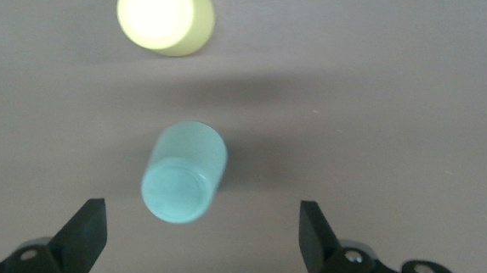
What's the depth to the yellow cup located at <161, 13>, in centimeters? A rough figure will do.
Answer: It's 24 cm away.
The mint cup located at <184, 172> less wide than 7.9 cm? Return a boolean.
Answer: True
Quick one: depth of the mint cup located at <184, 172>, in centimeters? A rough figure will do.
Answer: Close to 26 cm.
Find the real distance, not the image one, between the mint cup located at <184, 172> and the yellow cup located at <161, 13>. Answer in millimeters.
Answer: Just about 122 mm.
